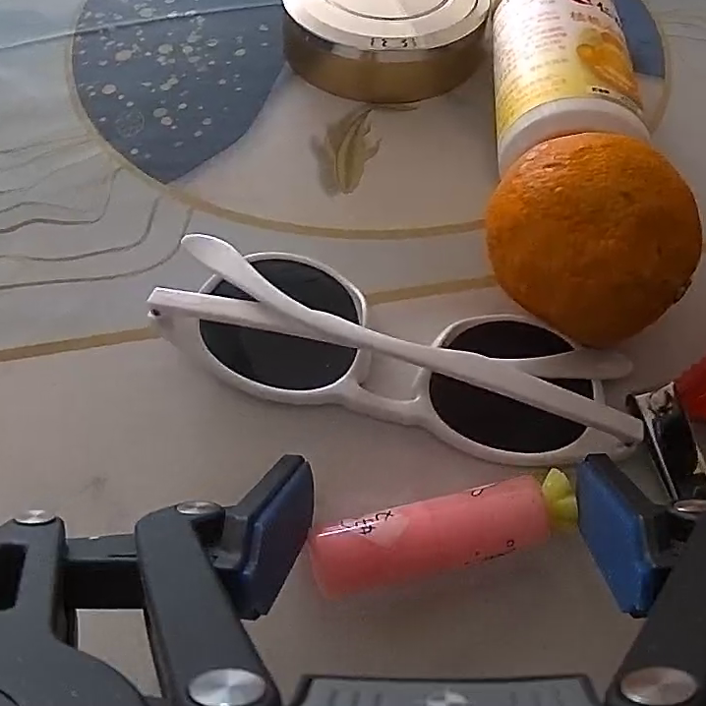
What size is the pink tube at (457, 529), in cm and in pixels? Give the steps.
Actual size: about 5.2 cm
Endpoints: (311, 567), (546, 507)
Apparent size = sqrt((546 - 311)^2 + (567 - 507)^2) = 243 px
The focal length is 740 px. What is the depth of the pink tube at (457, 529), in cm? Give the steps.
Depth = focal length * actual size / apparent size = 740 * 5.2 / 243 = 15.8 cm
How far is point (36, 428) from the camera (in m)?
0.165
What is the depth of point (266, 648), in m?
0.145
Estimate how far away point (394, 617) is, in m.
0.153
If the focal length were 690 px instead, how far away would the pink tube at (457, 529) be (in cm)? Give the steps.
Depth = focal length * actual size / apparent size = 690 * 5.2 / 243 = 14.8 cm
